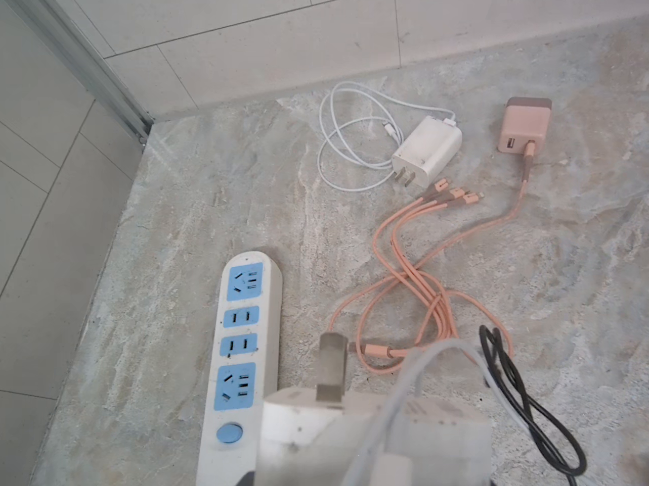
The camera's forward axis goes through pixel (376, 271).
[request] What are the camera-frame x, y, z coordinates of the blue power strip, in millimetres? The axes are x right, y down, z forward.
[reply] (-113, 118, 257)
